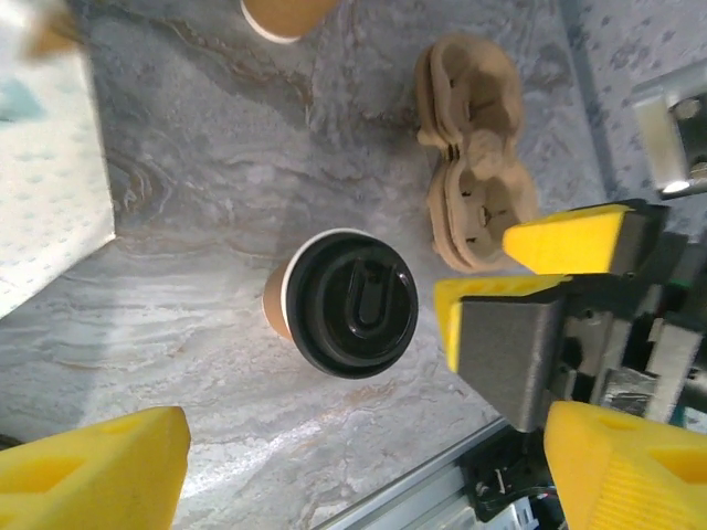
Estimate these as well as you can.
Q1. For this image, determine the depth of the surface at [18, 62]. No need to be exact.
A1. 7 cm

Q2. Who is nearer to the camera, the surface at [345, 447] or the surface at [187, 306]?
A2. The surface at [187, 306]

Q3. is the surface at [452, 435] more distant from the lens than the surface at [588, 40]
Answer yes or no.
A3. No

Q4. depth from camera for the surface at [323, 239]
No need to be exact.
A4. 27 cm

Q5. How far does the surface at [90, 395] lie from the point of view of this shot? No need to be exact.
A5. 28 cm

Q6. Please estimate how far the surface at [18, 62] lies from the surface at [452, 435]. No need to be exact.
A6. 43 cm

